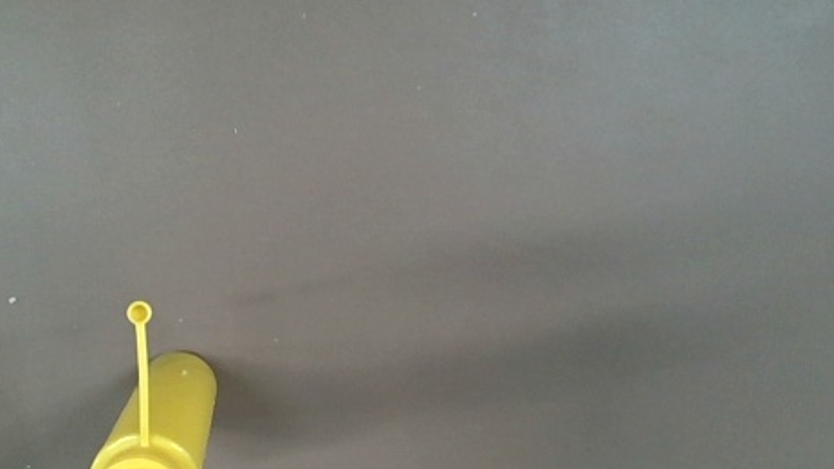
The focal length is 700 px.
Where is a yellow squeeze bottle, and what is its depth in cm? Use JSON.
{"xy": [148, 464], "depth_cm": 29.4}
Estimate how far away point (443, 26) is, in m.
0.419
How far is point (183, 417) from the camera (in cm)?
34.2
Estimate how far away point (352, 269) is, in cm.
43.7
